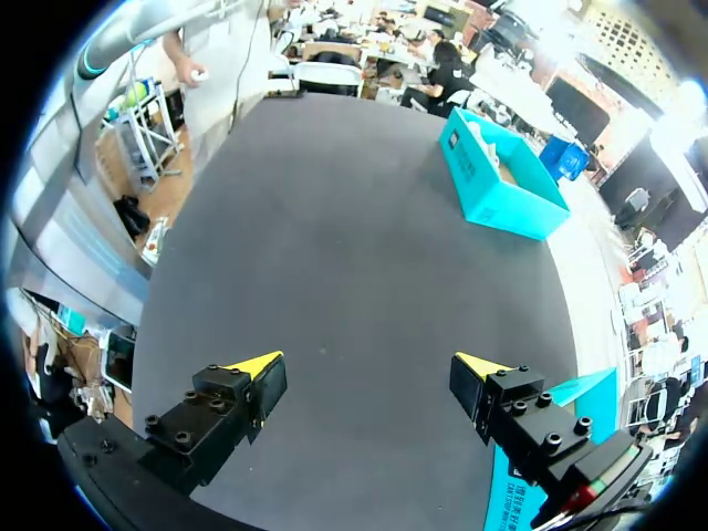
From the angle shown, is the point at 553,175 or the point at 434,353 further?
the point at 553,175

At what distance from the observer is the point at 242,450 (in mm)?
221

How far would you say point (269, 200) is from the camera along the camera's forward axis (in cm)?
41.7

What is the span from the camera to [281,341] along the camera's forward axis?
1.024 feet

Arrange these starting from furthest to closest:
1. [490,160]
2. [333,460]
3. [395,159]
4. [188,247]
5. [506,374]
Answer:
[395,159] > [490,160] > [188,247] > [333,460] > [506,374]

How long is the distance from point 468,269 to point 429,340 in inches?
6.88

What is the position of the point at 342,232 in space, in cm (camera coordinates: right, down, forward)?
(-4.9, -7.1, 41.7)

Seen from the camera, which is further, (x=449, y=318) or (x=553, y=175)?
(x=553, y=175)

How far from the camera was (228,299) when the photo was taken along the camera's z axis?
31.9 cm

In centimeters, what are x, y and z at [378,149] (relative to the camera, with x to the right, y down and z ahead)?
(2.5, -32.6, 56.2)

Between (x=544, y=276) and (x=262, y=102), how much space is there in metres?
1.066

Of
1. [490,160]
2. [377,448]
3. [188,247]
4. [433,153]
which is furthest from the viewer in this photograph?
[433,153]

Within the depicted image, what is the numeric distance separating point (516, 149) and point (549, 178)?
20.9 centimetres

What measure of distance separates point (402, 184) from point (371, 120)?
1.062 ft

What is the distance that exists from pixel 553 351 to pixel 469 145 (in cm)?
54.4

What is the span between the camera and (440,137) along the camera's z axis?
0.644m

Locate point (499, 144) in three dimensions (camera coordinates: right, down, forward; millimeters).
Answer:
(459, -452, 641)

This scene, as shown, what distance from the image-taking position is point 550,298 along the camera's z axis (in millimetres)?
467

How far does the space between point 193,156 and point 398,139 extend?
0.842 m

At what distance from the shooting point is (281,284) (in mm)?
350

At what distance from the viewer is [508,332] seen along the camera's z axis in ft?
1.299

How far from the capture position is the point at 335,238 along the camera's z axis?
0.408 meters
